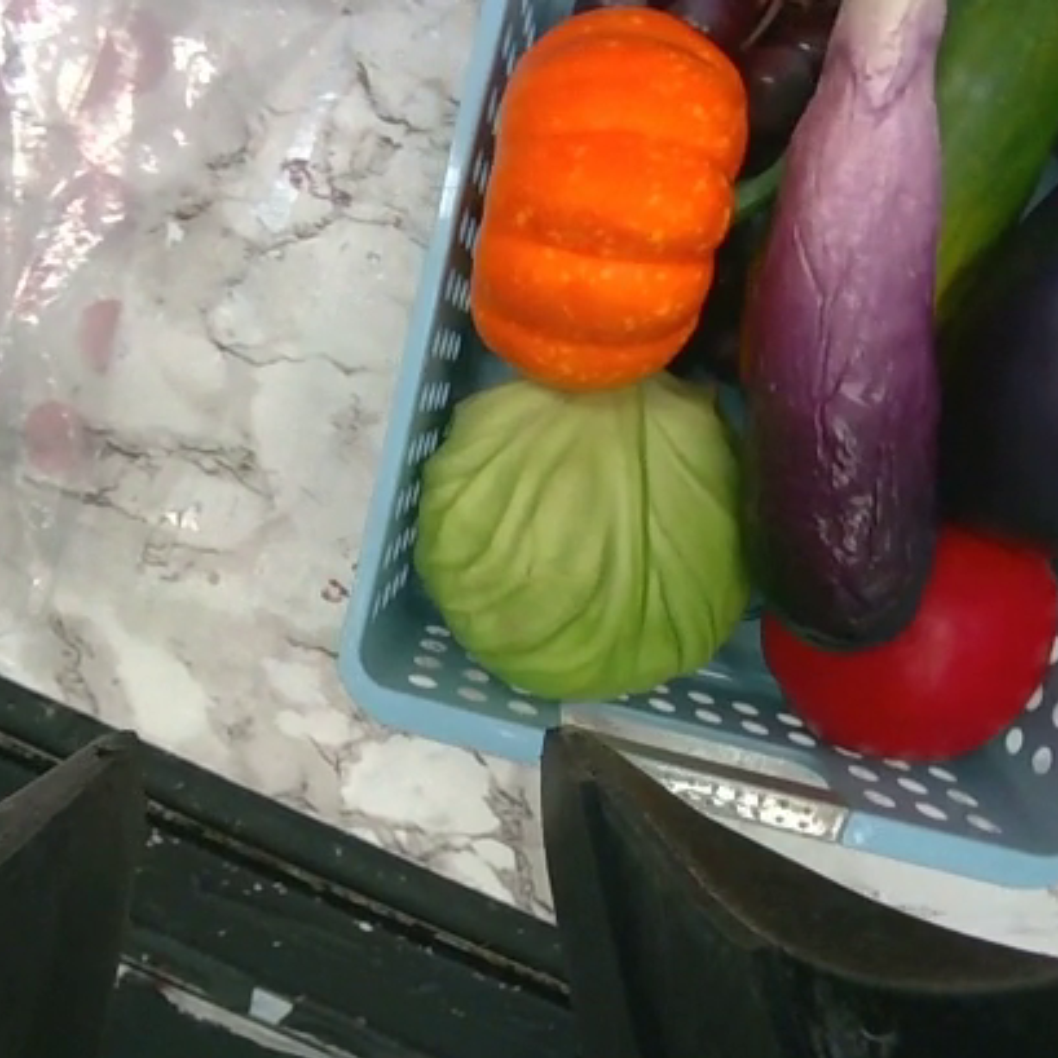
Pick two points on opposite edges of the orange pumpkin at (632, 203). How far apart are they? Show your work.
Physical size: about 5.1 cm
Endpoints: (491, 175), (727, 223)
Apparent size = sqrt((727 - 491)^2 + (223 - 175)^2) = 241 px
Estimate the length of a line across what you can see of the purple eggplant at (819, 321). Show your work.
Physical size: about 3.9 cm
Endpoints: (746, 320), (932, 324)
Apparent size = sqrt((932 - 746)^2 + (324 - 320)^2) = 186 px
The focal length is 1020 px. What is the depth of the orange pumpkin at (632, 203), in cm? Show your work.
Distance = focal length * physical size / apparent size = 1020 * 5.1 / 241 = 21.6 cm
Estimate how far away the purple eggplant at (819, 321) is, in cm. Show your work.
Distance = focal length * physical size / apparent size = 1020 * 3.9 / 186 = 21.4 cm
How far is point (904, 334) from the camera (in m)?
0.219
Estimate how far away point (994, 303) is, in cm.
23.4
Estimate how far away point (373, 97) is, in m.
0.321
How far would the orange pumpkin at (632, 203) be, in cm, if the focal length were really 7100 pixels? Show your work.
Distance = focal length * physical size / apparent size = 7100 * 5.1 / 241 = 150.2 cm
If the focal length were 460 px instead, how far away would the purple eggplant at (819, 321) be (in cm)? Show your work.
Distance = focal length * physical size / apparent size = 460 * 3.9 / 186 = 9.6 cm
